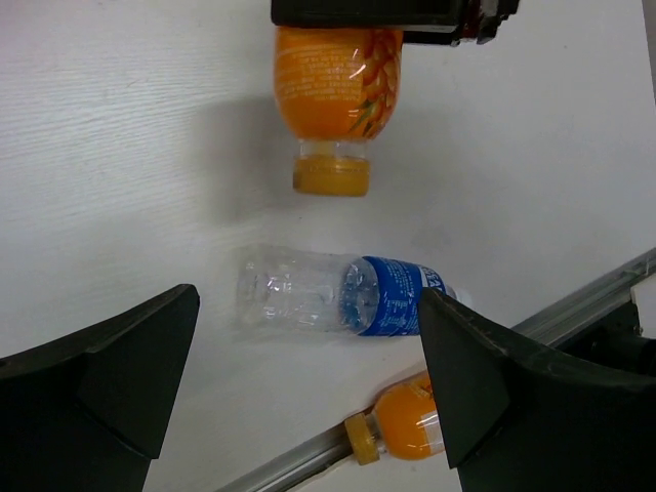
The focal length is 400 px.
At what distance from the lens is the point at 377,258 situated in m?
0.33

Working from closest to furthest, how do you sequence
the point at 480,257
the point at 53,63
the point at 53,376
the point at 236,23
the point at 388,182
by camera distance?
the point at 53,376 < the point at 53,63 < the point at 236,23 < the point at 388,182 < the point at 480,257

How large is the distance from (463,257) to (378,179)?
131mm

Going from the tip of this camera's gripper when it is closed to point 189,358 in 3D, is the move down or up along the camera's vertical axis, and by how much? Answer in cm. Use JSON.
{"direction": "down", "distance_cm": 6.3}

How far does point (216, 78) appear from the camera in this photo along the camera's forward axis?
302 millimetres

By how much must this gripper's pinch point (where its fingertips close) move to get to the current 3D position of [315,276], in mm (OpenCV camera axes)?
(1, 5, 192)

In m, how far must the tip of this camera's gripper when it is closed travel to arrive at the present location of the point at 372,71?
0.10

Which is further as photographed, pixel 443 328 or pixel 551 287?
pixel 551 287

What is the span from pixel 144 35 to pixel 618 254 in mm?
627

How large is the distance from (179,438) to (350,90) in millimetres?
267

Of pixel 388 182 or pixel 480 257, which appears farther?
pixel 480 257

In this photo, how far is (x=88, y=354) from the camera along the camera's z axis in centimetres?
8.4

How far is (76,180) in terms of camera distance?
26.2 cm

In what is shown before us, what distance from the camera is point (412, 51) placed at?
0.38 meters

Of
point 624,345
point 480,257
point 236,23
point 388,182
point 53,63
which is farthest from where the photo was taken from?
point 624,345

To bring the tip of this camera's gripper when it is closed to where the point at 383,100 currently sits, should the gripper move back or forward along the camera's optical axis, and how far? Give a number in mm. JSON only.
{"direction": "forward", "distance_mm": 33}

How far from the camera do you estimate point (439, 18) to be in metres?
0.16

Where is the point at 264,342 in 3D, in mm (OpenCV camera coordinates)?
(-44, 75, 323)

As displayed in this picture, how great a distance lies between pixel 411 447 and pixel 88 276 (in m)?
0.28

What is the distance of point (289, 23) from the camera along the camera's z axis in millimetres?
170

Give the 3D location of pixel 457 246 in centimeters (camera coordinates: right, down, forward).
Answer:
(14.2, -0.4, 41.6)

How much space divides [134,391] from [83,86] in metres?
0.24

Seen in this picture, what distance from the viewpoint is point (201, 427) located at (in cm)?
30.2

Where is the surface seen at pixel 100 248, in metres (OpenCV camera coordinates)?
(-0.148, -0.001, 0.269)

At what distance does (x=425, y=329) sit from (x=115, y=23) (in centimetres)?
28.5

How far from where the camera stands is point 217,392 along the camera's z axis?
12.08 inches

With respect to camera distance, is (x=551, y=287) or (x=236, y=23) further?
(x=551, y=287)
